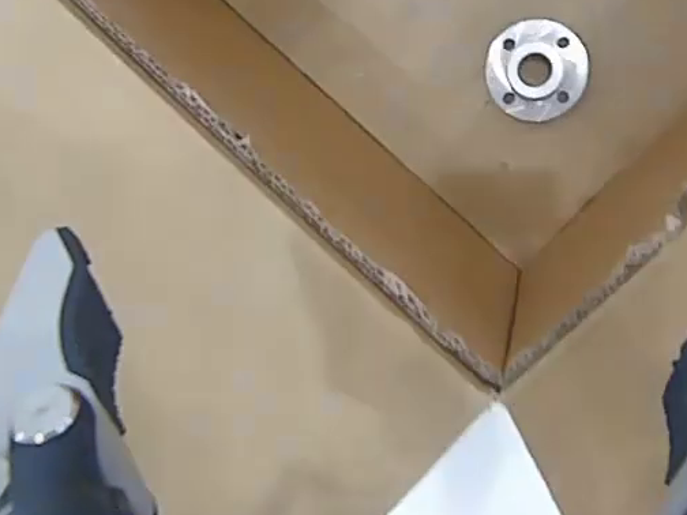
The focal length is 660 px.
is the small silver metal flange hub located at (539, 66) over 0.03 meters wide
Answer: yep
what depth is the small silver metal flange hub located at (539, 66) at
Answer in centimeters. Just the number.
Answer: 36.7
